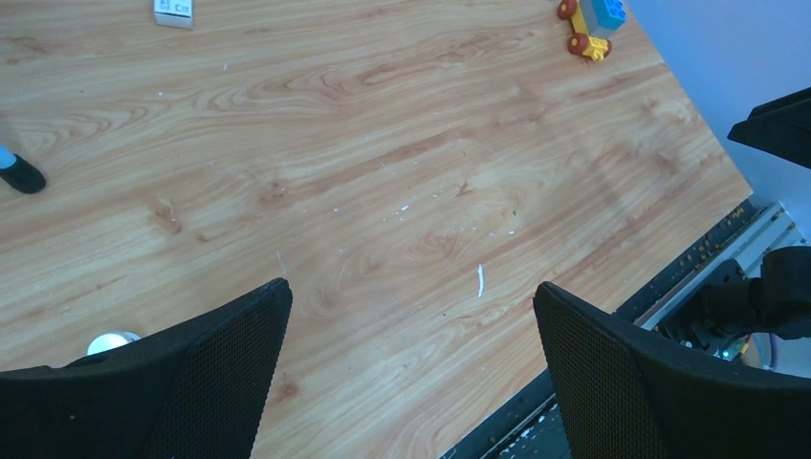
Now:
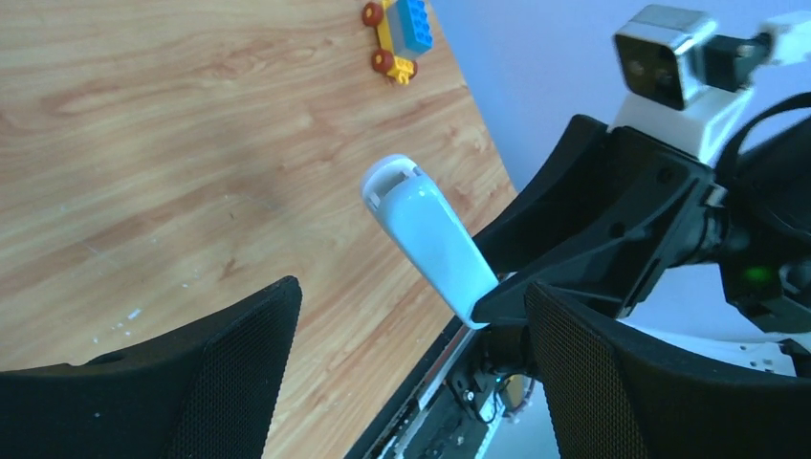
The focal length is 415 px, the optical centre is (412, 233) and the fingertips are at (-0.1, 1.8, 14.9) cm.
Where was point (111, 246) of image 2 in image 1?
[392, 162]
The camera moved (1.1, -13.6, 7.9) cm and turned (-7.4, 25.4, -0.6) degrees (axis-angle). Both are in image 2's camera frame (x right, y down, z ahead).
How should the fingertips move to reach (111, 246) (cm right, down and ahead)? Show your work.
Match in image 1: (392, 162)
Lens distortion: small
With the camera's turn undone = (392, 162) rotated by (7.4, -25.4, 0.6) degrees = (186, 89)
Parallax in y = 89 − 246 = -157 px
Pixels from centre = 89 − 233 = -144 px
Depth = (focal length × move down − pixels from centre × move ahead) ÷ parallax = (415 × (-13.6) − (-144) × 7.9) ÷ (-157) = (-5644 − (-1137.6)) ÷ (-157) = -4506.4 ÷ (-157) = 28.7 cm
Right of the camera ≈ -21.2 cm
Down from the camera ≈ 0.9 cm
Offset = (right, down, depth) − fingertips = (-21.2, 0.9, 28.7) − (-0.1, 1.8, 14.9) = (-21.1, -0.9, 13.8) cm
Would the fingertips close on that exact spot? no
